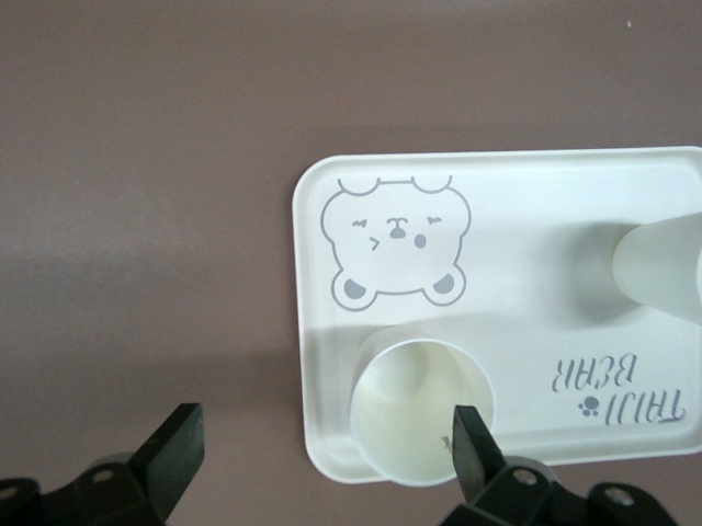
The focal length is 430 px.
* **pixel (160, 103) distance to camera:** 10.9 inches
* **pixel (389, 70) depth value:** 11.3 inches
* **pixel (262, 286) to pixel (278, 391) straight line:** 2.9 inches
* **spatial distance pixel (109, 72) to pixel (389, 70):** 7.3 inches
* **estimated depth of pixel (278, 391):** 11.6 inches
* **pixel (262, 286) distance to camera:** 11.4 inches
